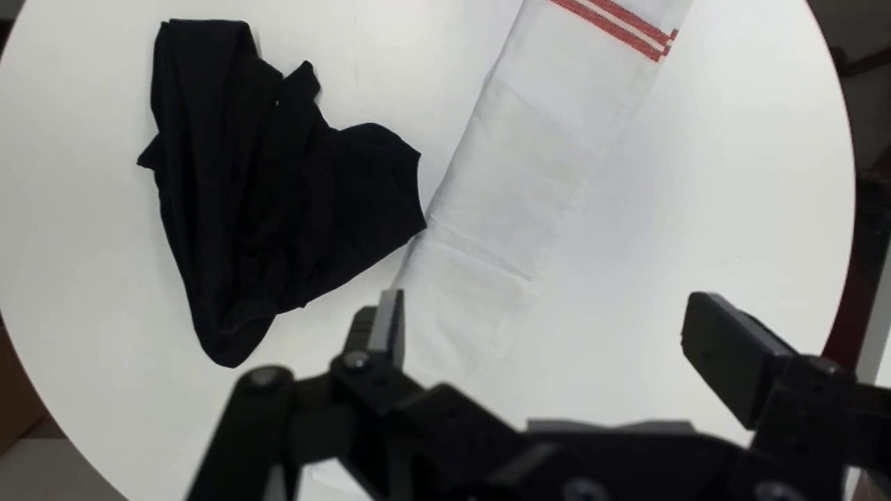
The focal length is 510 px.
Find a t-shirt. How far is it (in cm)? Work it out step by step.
Position in the image: (236, 202)
Edges: (156, 38), (337, 287)
Apparent span = sqrt((337 - 156)^2 + (287 - 38)^2) = 308 px
Physical span: about 25.8 cm
Depth = focal length * physical span / apparent span = 510 * 25.8 / 308 = 42.7 cm
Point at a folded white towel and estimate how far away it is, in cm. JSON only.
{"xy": [529, 161], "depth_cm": 49.8}
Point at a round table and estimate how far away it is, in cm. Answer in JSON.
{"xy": [738, 223], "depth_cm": 52.1}
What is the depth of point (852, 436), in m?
0.092
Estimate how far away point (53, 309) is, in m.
0.555
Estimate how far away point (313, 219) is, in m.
0.422
